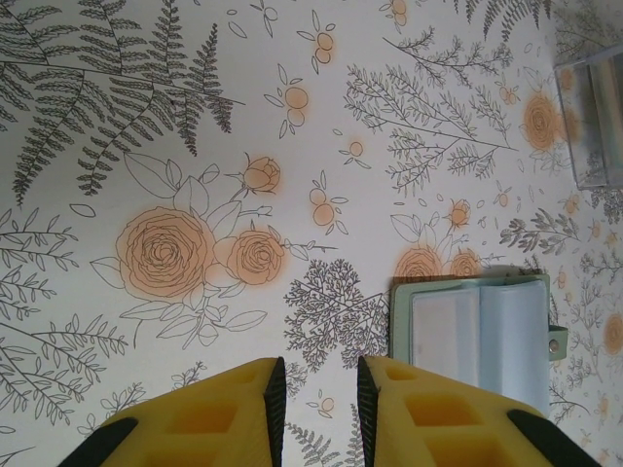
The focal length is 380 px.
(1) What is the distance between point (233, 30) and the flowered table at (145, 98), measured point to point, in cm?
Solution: 5.4
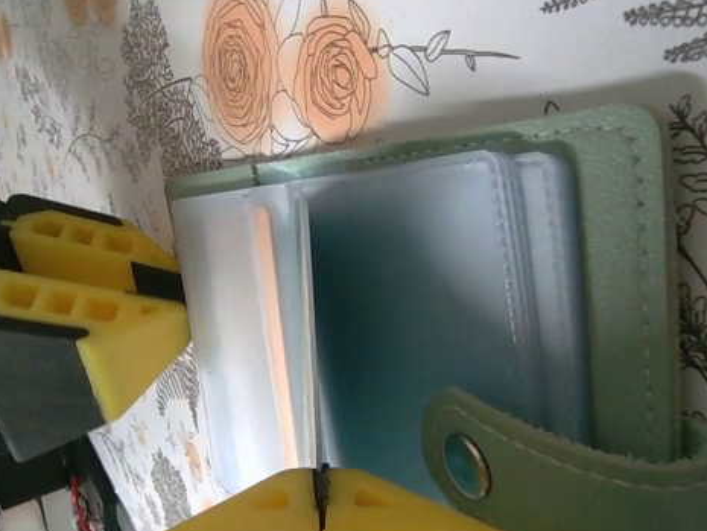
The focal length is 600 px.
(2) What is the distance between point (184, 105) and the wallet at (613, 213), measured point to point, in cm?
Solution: 14.2
